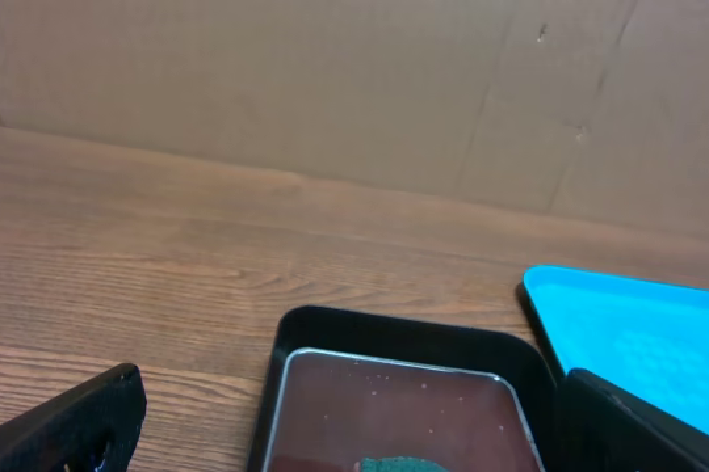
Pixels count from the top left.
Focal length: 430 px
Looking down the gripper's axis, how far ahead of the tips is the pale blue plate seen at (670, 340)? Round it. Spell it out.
Twenty-five centimetres.
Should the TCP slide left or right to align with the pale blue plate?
Right.
